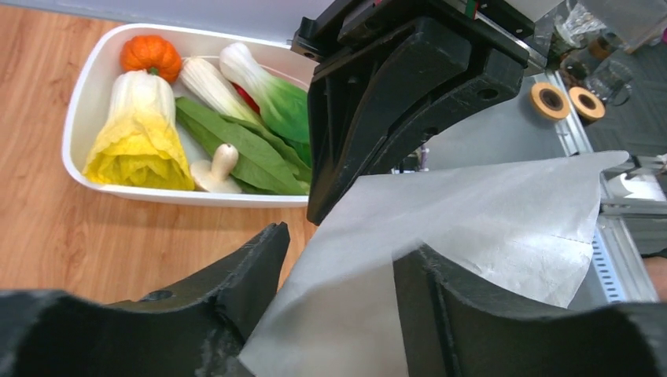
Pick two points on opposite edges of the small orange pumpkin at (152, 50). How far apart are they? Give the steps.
Real span ≈ 5.8 cm
Edges: (147, 72), (157, 34)
Apparent span = √((157 - 147)² + (72 - 34)²) = 39 px
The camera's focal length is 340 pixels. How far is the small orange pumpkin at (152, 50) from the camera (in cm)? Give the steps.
Distance = focal length · real span / apparent span = 340 · 5.8 / 39 = 50.6 cm
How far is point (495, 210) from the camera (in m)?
0.137
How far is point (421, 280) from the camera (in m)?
0.099
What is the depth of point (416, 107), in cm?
14.3
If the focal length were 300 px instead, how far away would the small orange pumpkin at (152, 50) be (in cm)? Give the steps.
Distance = focal length · real span / apparent span = 300 · 5.8 / 39 = 44.6 cm
